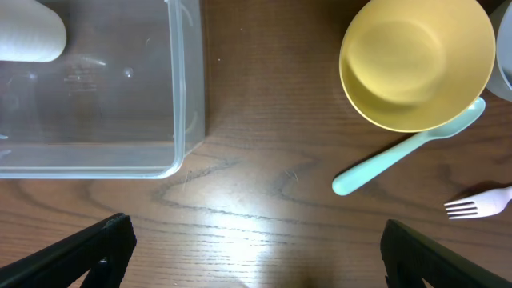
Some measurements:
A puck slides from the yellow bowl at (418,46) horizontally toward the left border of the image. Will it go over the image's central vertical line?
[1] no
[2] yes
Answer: 2
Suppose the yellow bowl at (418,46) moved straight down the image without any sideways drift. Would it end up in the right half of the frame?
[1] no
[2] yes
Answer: 2
